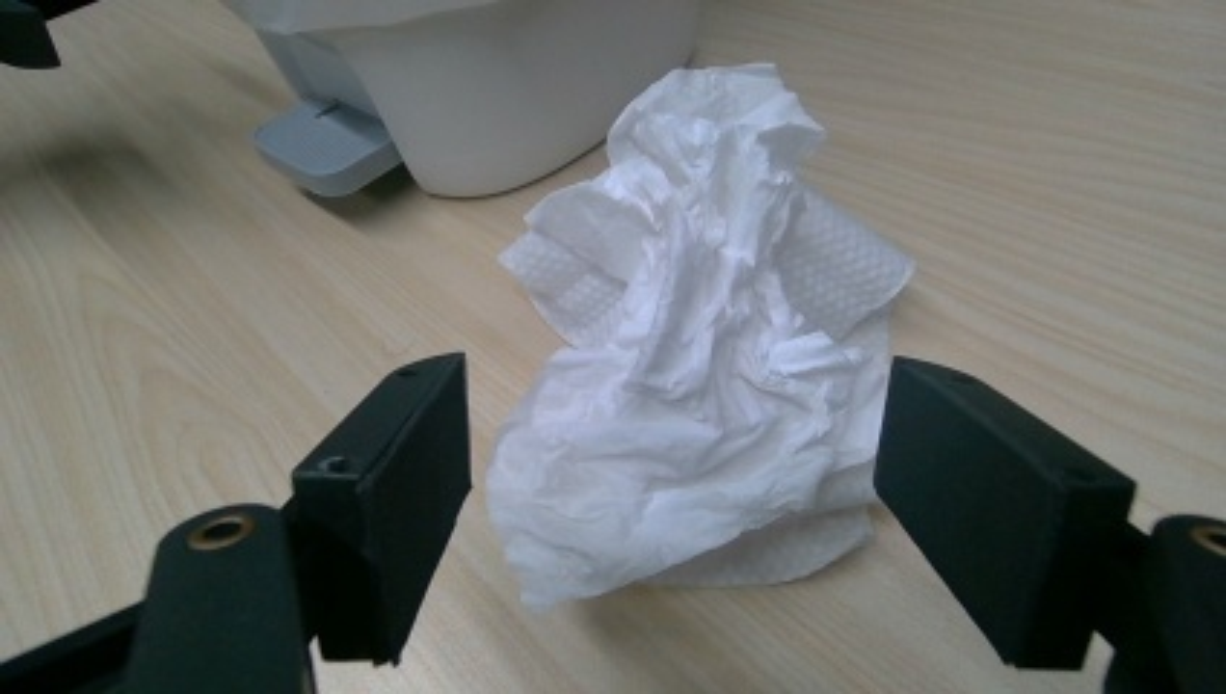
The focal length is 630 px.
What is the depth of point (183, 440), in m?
0.205
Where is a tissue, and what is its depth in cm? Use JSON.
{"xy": [678, 472], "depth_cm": 14.3}
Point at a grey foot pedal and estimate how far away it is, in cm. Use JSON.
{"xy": [331, 146], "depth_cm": 25.2}
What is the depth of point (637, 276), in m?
0.177
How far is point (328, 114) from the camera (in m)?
0.269
